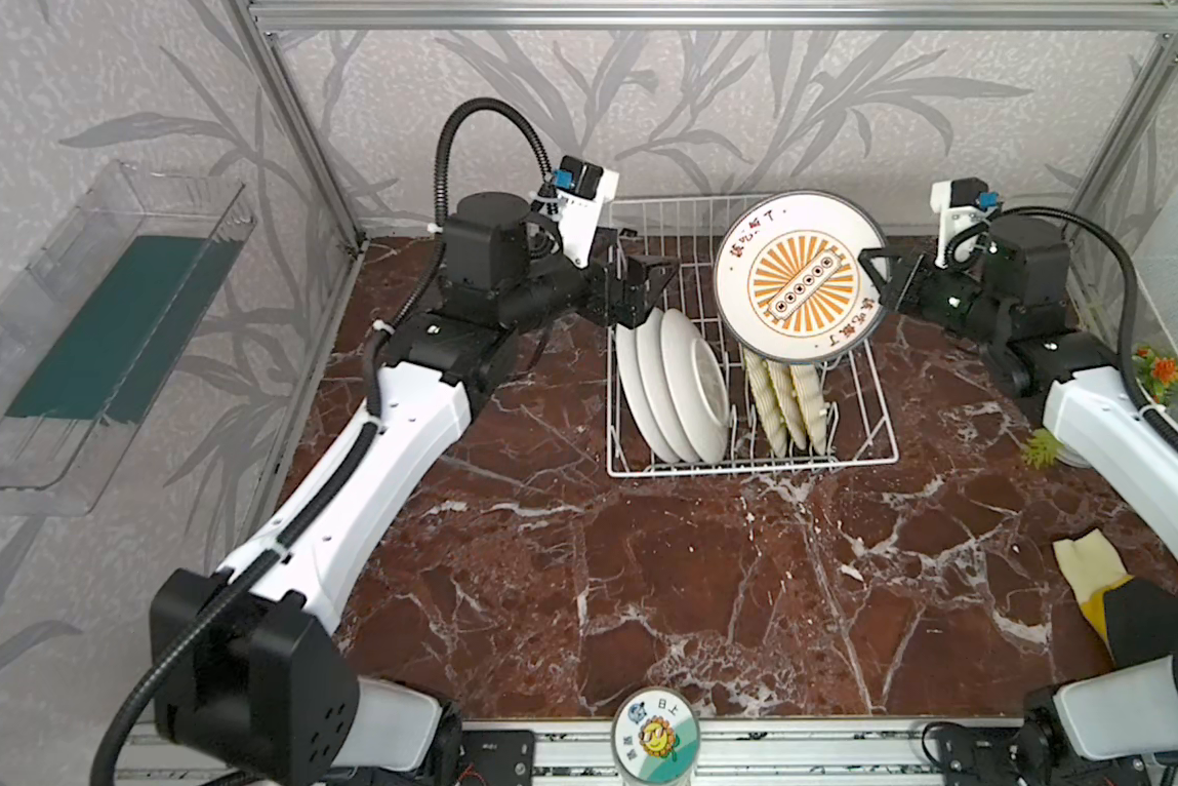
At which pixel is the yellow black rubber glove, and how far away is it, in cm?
(1108, 593), 85.0 cm
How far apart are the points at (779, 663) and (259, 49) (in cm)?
98.3
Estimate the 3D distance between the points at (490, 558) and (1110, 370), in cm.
68.7
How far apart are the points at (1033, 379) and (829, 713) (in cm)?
43.1
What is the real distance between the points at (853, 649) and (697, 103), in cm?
74.0
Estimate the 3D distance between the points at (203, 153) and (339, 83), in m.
0.22
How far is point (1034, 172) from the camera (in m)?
1.20
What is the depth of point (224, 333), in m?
0.95
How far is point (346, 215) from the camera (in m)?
1.22
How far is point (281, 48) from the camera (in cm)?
100.9
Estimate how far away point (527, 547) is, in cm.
90.5
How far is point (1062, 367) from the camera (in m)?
0.60
